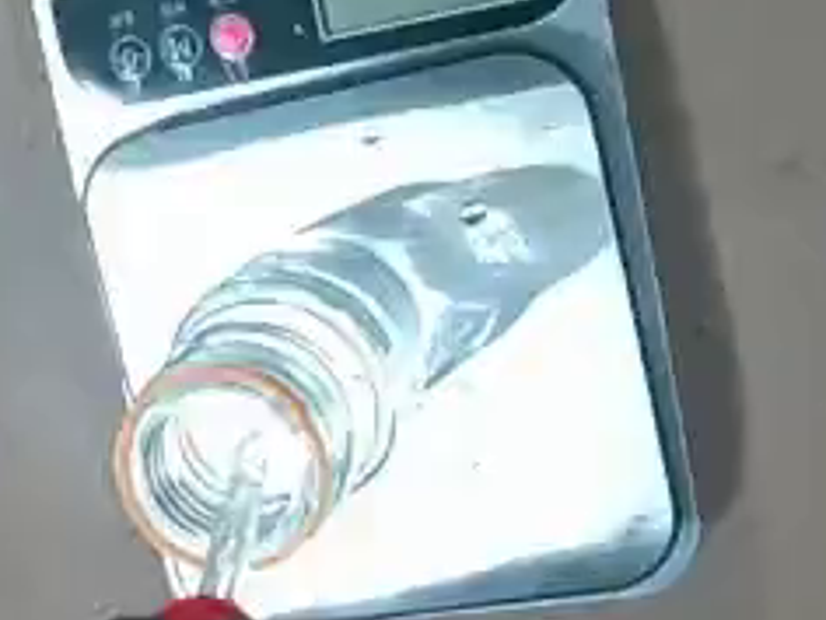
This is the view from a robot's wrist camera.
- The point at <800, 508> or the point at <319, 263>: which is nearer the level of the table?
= point at <800, 508>
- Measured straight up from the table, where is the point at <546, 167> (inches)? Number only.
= 1.3
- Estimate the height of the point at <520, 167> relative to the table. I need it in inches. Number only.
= 1.3
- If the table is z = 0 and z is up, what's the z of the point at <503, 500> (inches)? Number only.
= 1.3
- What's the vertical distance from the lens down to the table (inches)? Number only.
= 14.5
